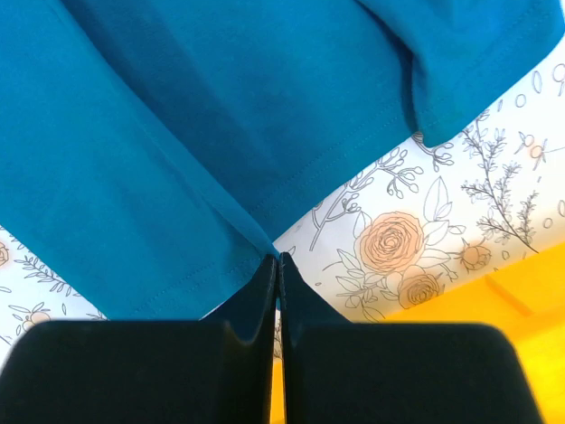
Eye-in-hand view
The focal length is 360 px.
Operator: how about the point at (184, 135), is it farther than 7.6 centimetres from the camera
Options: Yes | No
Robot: Yes
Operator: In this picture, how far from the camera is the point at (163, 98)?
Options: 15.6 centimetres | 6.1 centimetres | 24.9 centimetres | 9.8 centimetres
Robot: 15.6 centimetres
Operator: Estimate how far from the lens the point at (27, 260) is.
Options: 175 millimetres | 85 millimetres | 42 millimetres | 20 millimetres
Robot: 175 millimetres
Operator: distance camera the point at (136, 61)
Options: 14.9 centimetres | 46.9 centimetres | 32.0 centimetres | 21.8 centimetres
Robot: 14.9 centimetres
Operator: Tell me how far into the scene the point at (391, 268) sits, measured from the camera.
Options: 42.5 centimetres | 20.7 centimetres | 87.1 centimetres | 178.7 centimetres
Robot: 20.7 centimetres
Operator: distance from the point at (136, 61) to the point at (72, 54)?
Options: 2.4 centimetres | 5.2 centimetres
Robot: 2.4 centimetres
